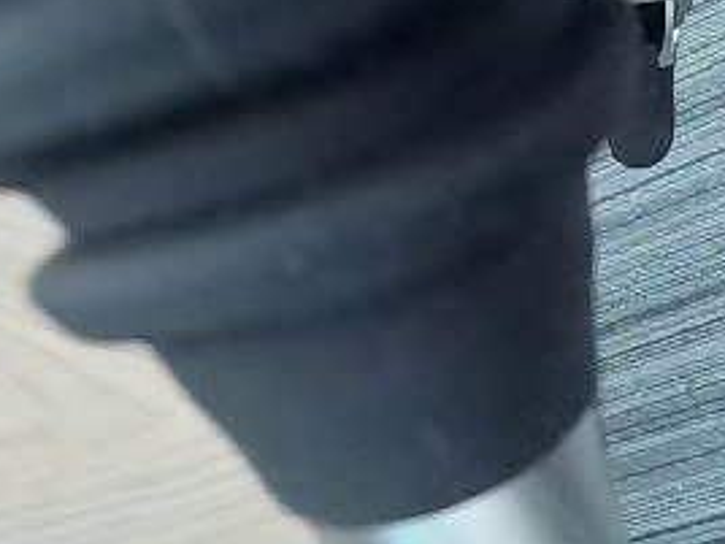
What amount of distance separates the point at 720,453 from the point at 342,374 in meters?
0.561

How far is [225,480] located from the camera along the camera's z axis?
0.384 metres

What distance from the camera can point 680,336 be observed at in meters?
0.562

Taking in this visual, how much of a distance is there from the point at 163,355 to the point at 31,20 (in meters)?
0.020

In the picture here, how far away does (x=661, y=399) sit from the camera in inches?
22.17

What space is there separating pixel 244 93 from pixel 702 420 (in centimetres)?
57.0

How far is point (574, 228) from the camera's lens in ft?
0.182

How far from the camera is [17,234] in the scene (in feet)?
1.140

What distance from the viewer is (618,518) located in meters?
0.069

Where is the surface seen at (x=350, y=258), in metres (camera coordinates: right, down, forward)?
(-0.001, -0.001, 0.049)

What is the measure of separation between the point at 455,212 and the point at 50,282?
0.085 ft

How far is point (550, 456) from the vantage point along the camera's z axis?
60 mm

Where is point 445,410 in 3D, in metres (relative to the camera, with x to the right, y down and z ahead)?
(0.006, 0.009, 0.055)

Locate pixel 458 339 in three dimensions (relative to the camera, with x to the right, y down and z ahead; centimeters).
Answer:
(0.6, 0.4, 5.4)

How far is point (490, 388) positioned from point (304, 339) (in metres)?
0.014

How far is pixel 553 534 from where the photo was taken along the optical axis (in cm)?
6.2

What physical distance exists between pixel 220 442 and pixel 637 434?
0.323 meters

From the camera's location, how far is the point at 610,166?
0.598 m
